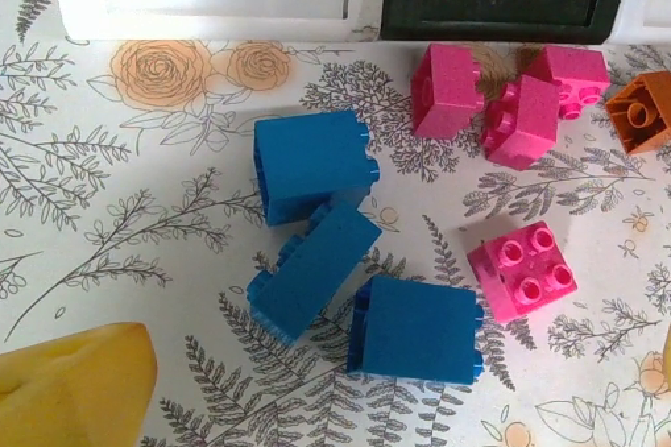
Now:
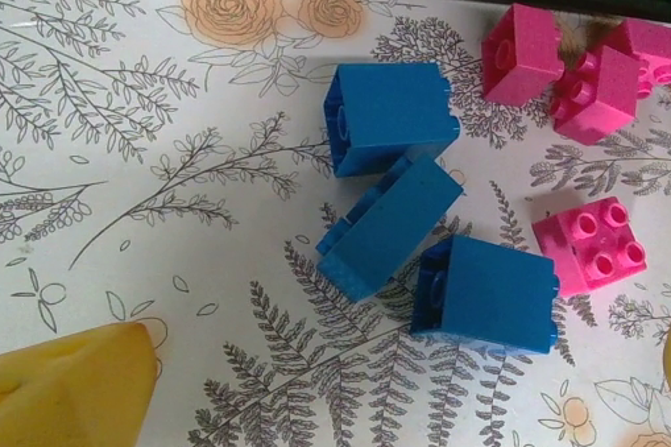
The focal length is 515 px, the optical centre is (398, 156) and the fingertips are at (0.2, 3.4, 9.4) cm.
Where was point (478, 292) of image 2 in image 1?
[398, 330]
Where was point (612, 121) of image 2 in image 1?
[536, 147]
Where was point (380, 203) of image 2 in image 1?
[298, 252]
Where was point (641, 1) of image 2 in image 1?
[559, 28]
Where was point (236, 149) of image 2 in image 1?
[169, 208]
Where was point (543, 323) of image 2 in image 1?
[466, 355]
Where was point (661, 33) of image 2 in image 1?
[580, 57]
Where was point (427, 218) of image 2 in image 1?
[346, 261]
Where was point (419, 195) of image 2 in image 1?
[338, 240]
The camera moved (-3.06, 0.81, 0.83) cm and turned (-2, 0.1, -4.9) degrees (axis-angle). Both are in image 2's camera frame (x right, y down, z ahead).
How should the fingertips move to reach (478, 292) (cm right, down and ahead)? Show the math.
Match in image 1: (398, 330)
Lens distortion: small
Corrected for the turn = (398, 330) rotated by (2, -0.1, 4.9) degrees = (383, 310)
Parallax in x = 383 - 478 = -95 px
Pixels from centre = 383 - 398 = -15 px
Depth = (focal length * move right - pixels from centre * move ahead) / parallax = (515 * (-3.06) - (-15) * 0.83) / (-95) = (-1575.9 - (-12.45)) / (-95) = -1563.45 / (-95) = 16.5 cm
Right of the camera = (x - centre x) * depth / focal length = (478 - 398) * 16.5 / 515 = 2.6 cm
Down from the camera = (y - centre y) * depth / focal length = (292 - 156) * 16.5 / 515 = 4.4 cm
Offset = (right, down, depth) - fingertips = (2.6, 4.4, 16.5) - (0.2, 3.4, 9.4) = (2.4, 1.0, 7.1) cm
Between the fingers? no
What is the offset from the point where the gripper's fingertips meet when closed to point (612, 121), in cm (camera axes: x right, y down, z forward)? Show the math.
Match in image 1: (536, 147)
Lens distortion: small
Corrected for the turn = (536, 147) rotated by (2, -0.1, 4.9) degrees = (536, 141)
Parallax in x = 536 - 612 = -76 px
Pixels from centre = 536 - 398 = 138 px
Depth = (focal length * move right - pixels from centre * move ahead) / parallax = (515 * (-3.06) - 138 * 0.83) / (-76) = (-1575.9 - 114.54) / (-76) = -1690.44 / (-76) = 22.2 cm
Right of the camera = (x - centre x) * depth / focal length = (612 - 398) * 22.2 / 515 = 9.2 cm
Down from the camera = (y - centre y) * depth / focal length = (121 - 156) * 22.2 / 515 = -1.5 cm
Offset = (right, down, depth) - fingertips = (9.2, -1.5, 22.2) - (0.2, 3.4, 9.4) = (9.0, -4.9, 12.8) cm
Between the fingers? no
